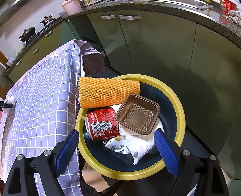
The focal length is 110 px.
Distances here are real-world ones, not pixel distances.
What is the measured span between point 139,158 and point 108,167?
2.42 inches

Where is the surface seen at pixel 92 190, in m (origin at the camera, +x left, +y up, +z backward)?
(0.092, -0.320, -0.262)

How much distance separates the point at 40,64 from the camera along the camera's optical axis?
0.36 meters

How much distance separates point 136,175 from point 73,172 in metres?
0.12

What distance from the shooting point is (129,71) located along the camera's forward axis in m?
0.90

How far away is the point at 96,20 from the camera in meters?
0.64

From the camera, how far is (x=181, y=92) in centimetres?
50.8

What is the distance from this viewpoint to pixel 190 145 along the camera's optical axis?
0.65 metres

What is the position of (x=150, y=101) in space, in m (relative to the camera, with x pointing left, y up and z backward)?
(-0.058, -0.006, -0.202)

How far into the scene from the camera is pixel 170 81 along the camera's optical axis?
530mm

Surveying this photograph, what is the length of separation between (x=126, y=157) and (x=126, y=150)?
15mm

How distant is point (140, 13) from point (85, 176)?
1.16 m

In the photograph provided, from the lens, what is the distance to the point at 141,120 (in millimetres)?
203

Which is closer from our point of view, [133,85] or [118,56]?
[133,85]

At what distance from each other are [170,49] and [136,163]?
0.42 m

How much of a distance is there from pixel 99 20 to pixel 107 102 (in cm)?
68.5

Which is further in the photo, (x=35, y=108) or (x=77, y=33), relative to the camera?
(x=77, y=33)

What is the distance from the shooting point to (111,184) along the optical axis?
640 millimetres

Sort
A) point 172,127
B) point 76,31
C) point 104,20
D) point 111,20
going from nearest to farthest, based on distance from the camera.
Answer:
point 172,127
point 111,20
point 104,20
point 76,31

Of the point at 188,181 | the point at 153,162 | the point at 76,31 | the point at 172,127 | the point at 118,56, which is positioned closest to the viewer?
the point at 188,181

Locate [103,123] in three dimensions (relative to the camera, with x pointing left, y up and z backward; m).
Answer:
(0.033, -0.050, -0.203)

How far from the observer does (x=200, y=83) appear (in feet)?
1.16

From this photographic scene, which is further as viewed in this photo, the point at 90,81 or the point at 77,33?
the point at 77,33
